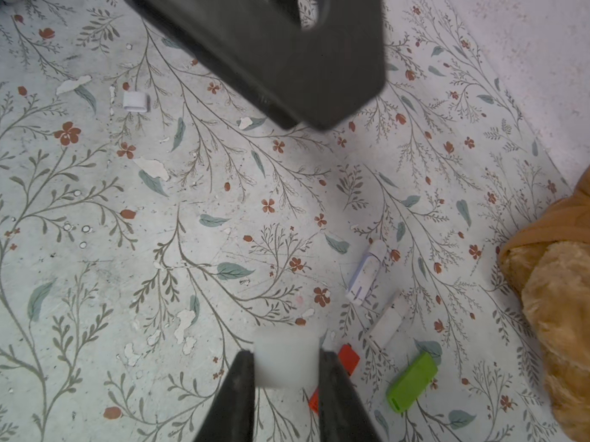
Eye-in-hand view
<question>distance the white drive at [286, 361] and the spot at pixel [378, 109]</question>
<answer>About 324 mm, straight-line.</answer>
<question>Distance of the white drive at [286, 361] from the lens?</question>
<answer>98 mm, roughly.</answer>
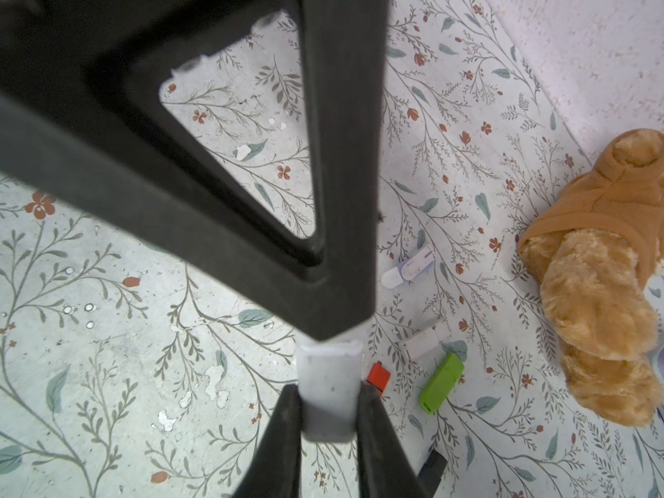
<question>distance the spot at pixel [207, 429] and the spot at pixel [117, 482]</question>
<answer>About 61 mm, straight-line.</answer>
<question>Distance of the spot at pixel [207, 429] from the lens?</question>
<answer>213 mm, roughly.</answer>
